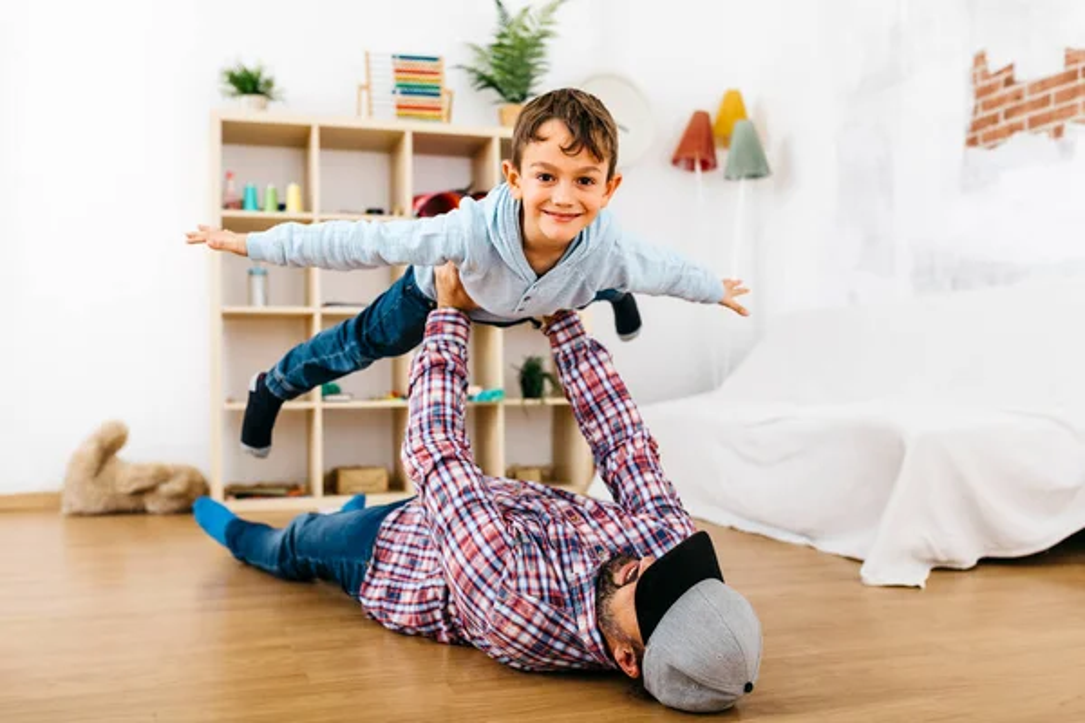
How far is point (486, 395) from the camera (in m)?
4.12
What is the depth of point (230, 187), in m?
4.09
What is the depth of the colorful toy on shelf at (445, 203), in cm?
385.5
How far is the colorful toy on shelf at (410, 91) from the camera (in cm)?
419.5
